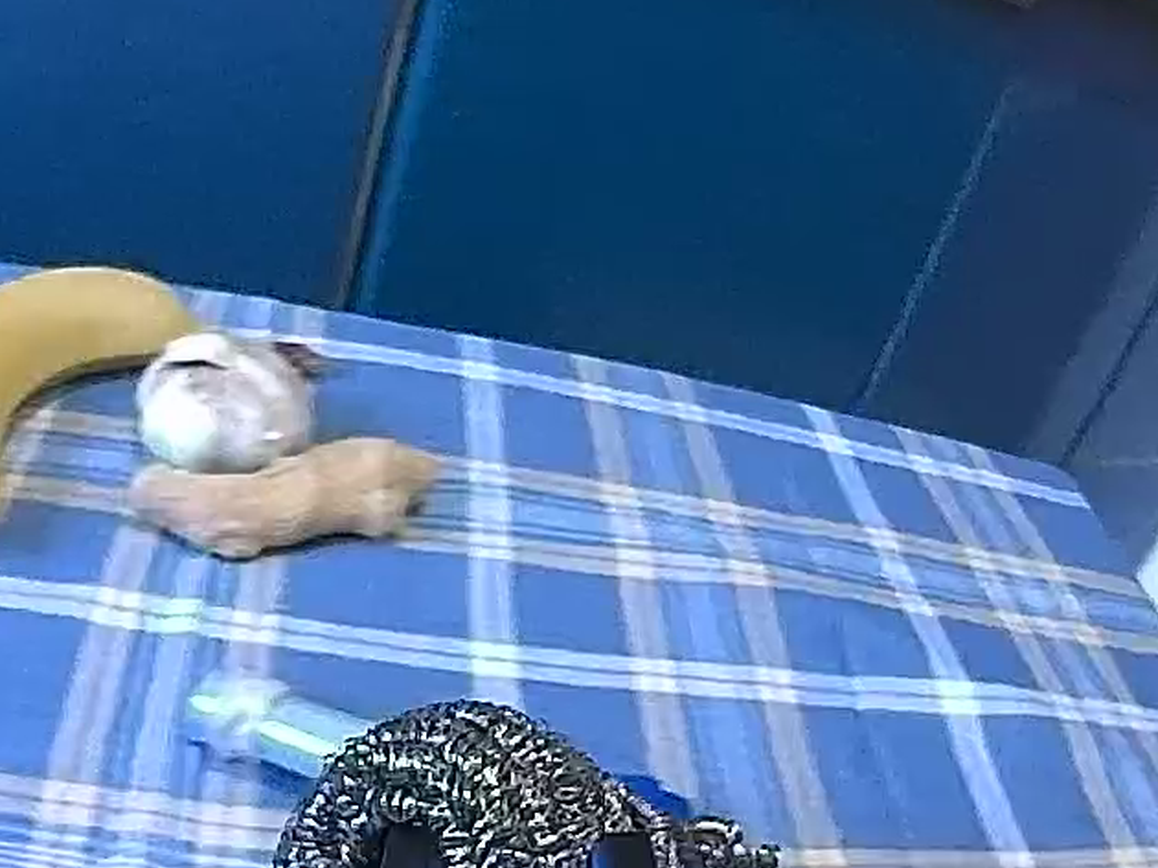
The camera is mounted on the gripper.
If the image were rotated by four quarter turns, would the garlic bulb sit on the right or left?

left

Taking min over x of the image's centre point and the garlic bulb, which would be picked, the centre or the object?

the object

Would pulling the banana to the left bring it closer to the centre of the photo?

no

As a diptych made by cutting this image in two, which panel omits the banana, right or left?

right

